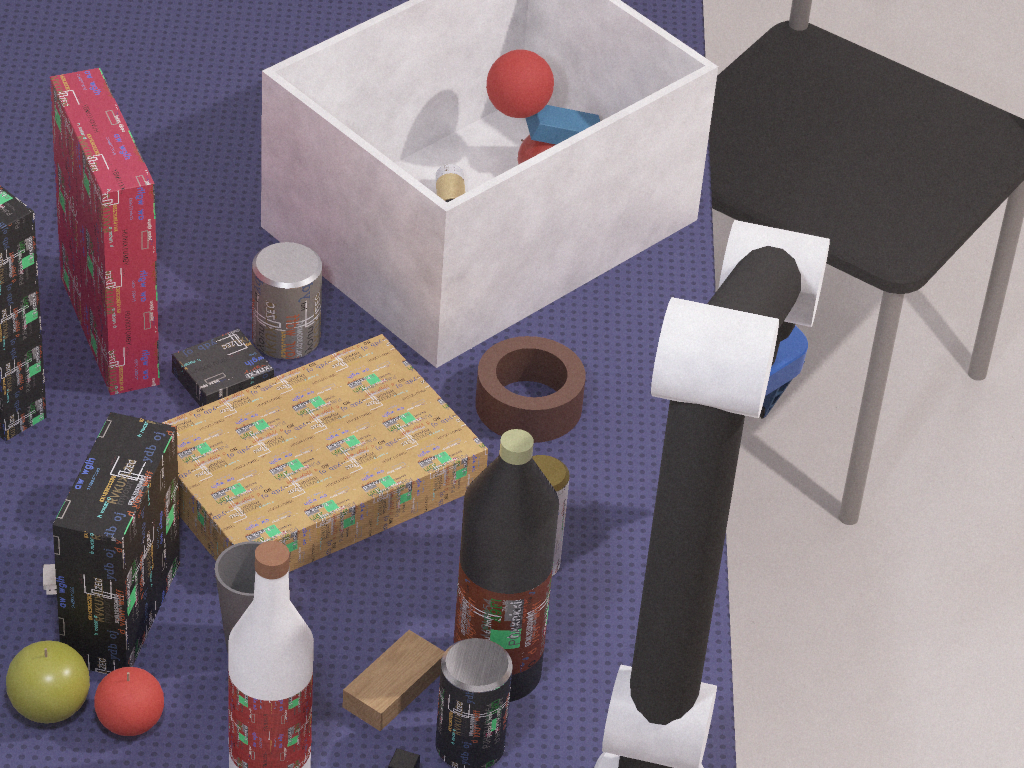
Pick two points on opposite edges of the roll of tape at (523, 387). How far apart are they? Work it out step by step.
Actual size ≈ 11.2 cm
Edge pixels: (477, 383), (583, 394)
Size in pixels = sqrt((583 - 477)^2 + (394 - 383)^2) = 107 px
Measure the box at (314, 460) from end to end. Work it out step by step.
Actual size ≈ 30.1 cm
Edge pixels: (179, 515), (448, 407)
Size in pixels = sqrt((448 - 179)^2 + (515 - 407)^2) = 290 px
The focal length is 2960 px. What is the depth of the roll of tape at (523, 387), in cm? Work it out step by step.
Depth = focal length * actual size / size in pixels = 2960 * 11.2 / 107 = 309.8 cm
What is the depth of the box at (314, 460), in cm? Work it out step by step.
Depth = focal length * actual size / size in pixels = 2960 * 30.1 / 290 = 307.2 cm
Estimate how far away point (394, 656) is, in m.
2.858
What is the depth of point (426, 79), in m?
3.396
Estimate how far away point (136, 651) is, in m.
2.862
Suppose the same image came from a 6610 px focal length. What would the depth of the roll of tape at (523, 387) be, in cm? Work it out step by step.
Depth = focal length * actual size / size in pixels = 6610 * 11.2 / 107 = 691.9 cm
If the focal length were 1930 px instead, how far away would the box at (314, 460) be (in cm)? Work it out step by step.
Depth = focal length * actual size / size in pixels = 1930 * 30.1 / 290 = 200.3 cm
